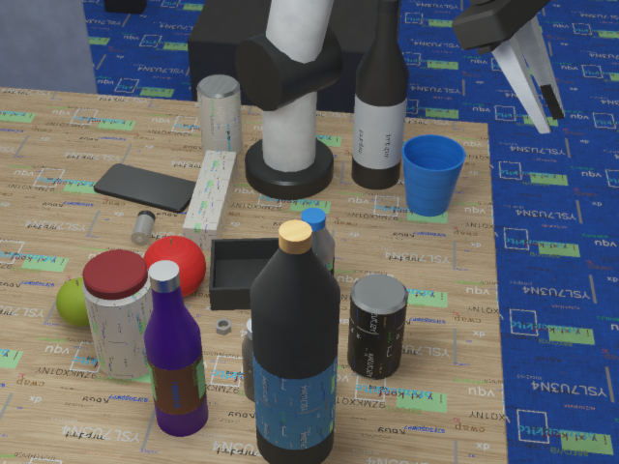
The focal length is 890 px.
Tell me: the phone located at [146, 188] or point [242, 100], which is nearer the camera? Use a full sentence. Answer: Between point [242, 100] and the phone located at [146, 188], the nearer to the camera turns out to be the phone located at [146, 188].
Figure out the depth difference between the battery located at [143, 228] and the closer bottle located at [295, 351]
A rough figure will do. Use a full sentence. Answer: The difference in camera distance, the battery located at [143, 228] minus the bottle located at [295, 351], is 0.4 meters.
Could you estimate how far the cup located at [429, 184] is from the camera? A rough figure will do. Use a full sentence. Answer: From the viewpoint of this photo, the cup located at [429, 184] is 1.3 meters away.
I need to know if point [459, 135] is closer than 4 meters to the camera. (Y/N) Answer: Y
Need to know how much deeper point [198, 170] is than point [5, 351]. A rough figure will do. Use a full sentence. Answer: With point [5, 351] set to zero depth, point [198, 170] sits at 0.3 meters.
